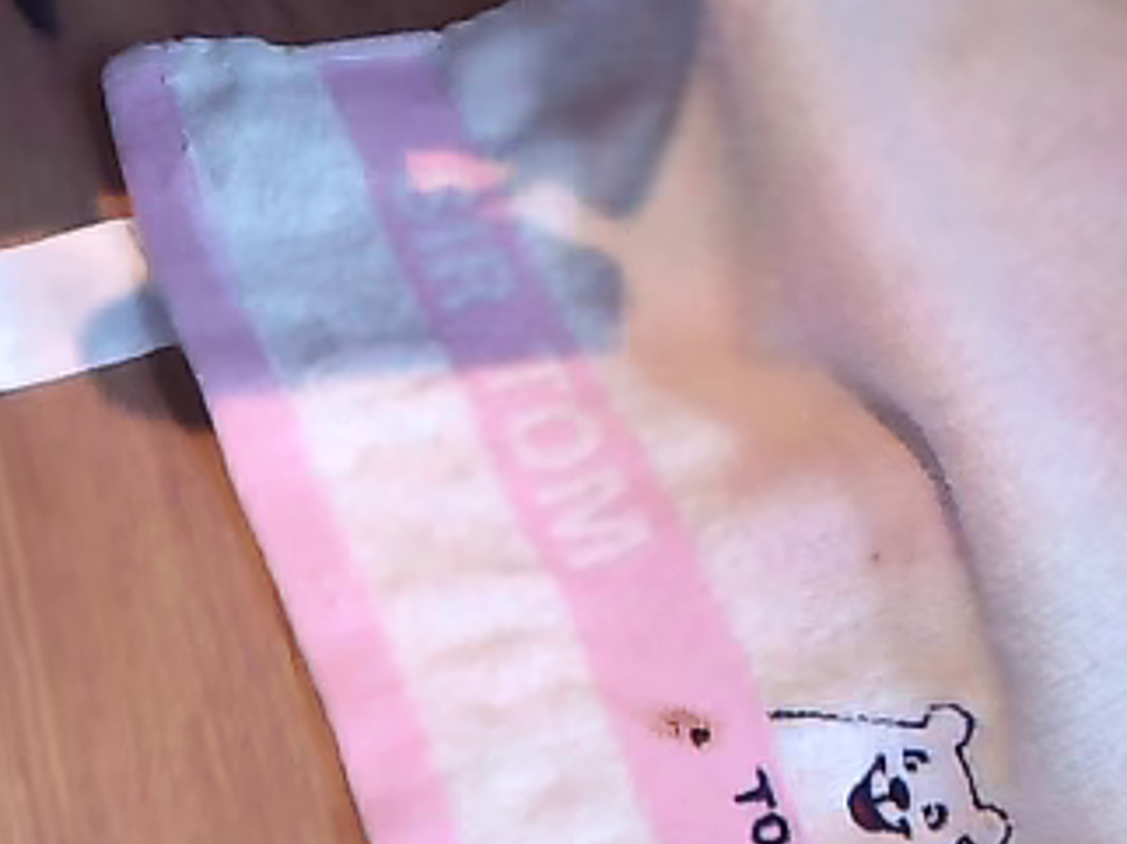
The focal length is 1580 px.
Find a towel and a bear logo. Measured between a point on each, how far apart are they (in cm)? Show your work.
Towel: at (834, 379), depth ≈ 26.7 cm
Bear logo: at (890, 807), depth ≈ 24.4 cm
Gap across the image ≈ 6.9 cm
Depth gap = 26.7 − 24.4 = 2.3 cm
Distance = √(gap across the image² + depth gap²) = √(6.9² + 2.3²) = 7.3 cm
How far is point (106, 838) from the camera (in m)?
0.24
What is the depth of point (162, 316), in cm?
28.0
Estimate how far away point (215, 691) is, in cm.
24.8
